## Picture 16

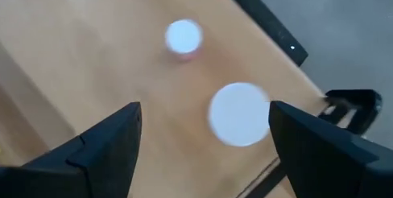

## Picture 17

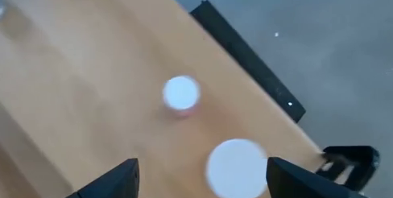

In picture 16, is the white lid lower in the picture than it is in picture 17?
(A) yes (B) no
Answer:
(B) no
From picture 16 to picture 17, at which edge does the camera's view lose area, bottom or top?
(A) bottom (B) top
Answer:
(A) bottom
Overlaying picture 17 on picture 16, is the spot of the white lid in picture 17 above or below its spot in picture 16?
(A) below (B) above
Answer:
(A) below
